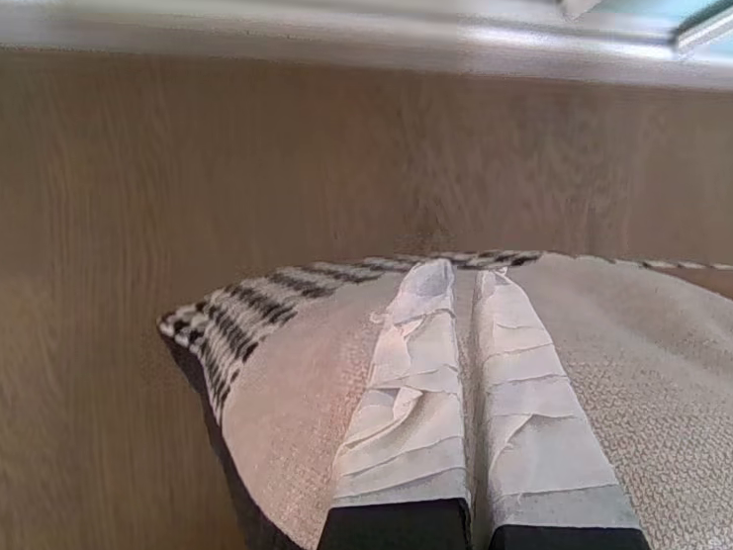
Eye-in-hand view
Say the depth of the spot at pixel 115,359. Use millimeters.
Looks like 609 millimeters.
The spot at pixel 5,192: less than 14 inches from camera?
no
